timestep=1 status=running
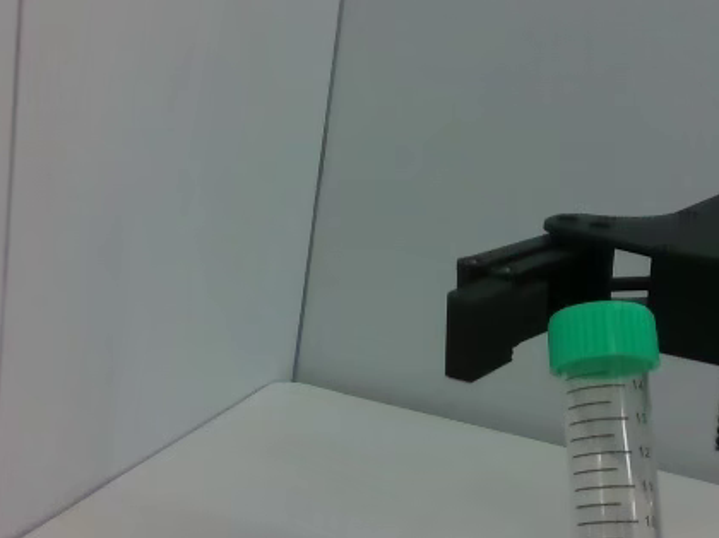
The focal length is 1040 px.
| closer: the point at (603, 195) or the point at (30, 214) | the point at (30, 214) |
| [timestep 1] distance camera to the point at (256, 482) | 68.0cm |
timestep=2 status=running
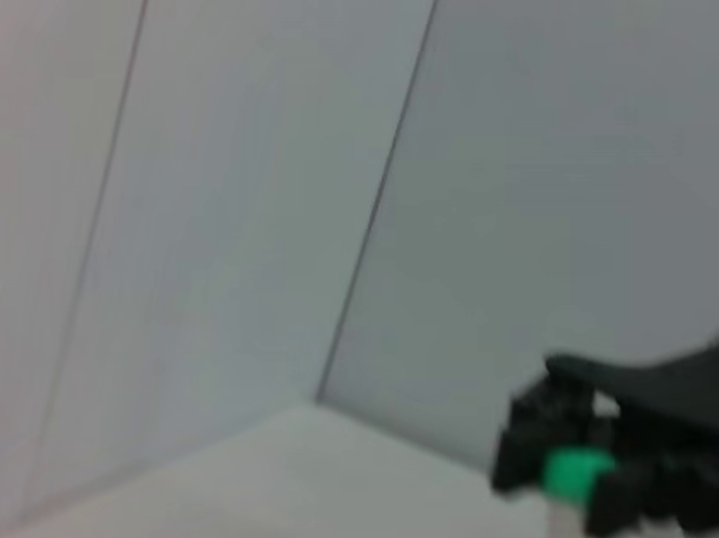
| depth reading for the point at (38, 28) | 46.6cm |
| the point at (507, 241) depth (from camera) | 88.8cm |
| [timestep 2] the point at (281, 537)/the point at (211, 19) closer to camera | the point at (211, 19) |
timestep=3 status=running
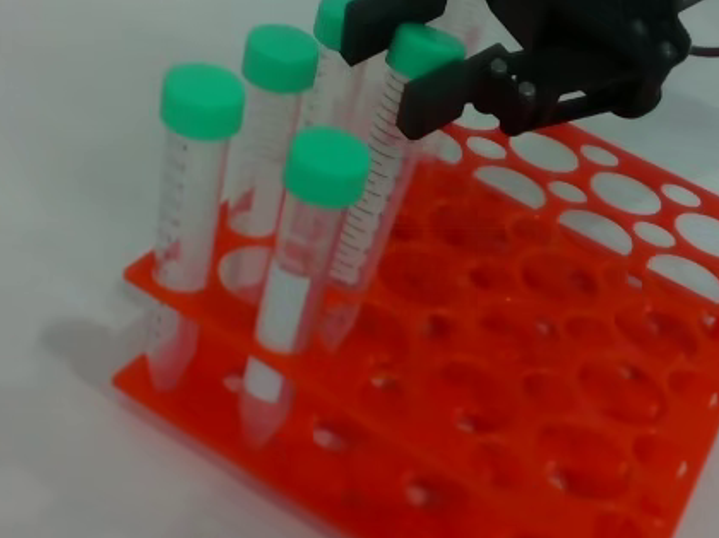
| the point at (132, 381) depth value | 32.9cm |
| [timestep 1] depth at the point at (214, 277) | 71.9cm |
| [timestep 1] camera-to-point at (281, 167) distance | 78.7cm |
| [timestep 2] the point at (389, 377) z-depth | 94.0cm |
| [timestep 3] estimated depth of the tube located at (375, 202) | 30.4cm |
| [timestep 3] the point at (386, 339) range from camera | 31.4cm |
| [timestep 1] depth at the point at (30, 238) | 51.7cm |
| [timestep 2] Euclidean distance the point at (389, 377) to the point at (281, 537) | 27.0cm |
